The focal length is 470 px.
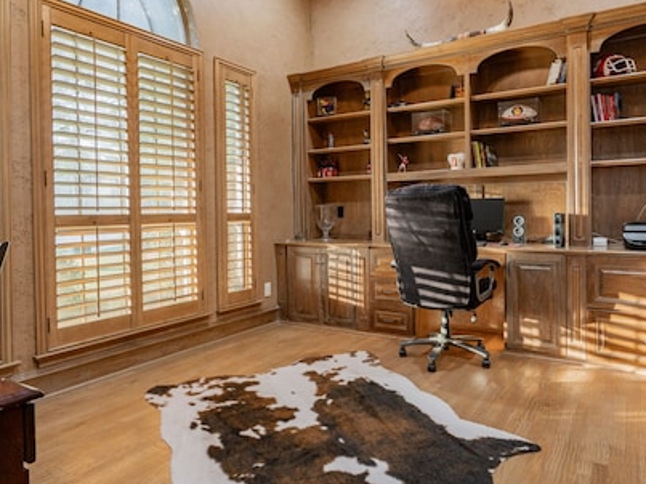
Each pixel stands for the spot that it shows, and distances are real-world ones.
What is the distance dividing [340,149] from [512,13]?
1.89 m

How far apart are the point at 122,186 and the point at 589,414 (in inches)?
120

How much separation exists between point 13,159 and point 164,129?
0.99 m

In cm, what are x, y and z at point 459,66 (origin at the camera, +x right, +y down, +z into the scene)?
(114, -147, 376)

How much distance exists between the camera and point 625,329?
291 centimetres

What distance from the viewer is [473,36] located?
366 cm

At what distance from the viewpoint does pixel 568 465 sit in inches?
73.6

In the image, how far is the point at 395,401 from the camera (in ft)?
8.41

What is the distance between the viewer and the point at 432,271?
3.05 metres

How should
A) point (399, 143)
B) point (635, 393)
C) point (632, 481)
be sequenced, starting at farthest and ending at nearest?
point (399, 143)
point (635, 393)
point (632, 481)

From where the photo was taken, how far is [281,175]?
459 centimetres

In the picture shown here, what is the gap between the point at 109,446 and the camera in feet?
7.36

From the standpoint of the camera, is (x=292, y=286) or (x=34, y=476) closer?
(x=34, y=476)

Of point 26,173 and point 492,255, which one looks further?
point 492,255

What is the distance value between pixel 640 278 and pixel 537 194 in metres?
1.09

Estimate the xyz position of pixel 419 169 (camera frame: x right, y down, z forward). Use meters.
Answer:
(0.91, -0.69, 4.31)

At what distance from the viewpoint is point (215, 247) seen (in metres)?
3.89

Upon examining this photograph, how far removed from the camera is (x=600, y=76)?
323 centimetres

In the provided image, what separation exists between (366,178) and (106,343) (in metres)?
2.48

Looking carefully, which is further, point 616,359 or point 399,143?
point 399,143

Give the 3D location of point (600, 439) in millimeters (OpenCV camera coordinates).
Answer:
(1241, 879, 2064)

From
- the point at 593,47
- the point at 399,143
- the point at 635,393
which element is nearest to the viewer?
the point at 635,393

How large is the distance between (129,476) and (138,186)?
1887mm
